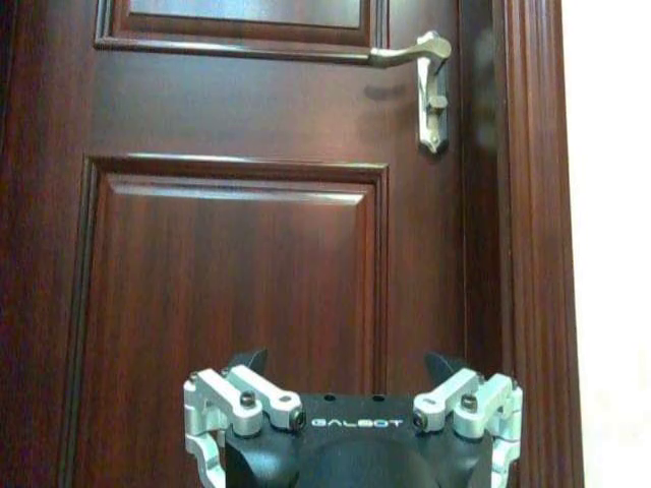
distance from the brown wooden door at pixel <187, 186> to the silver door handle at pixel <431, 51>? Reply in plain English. Measured point to point, the brown wooden door at pixel <187, 186> and the silver door handle at pixel <431, 51> are 38.8cm apart.
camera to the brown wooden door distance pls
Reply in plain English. The estimated depth of the brown wooden door from the camera is 49.3cm.
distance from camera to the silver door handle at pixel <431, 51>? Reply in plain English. From where the picture was taken, the silver door handle at pixel <431, 51> is about 47.7cm away.
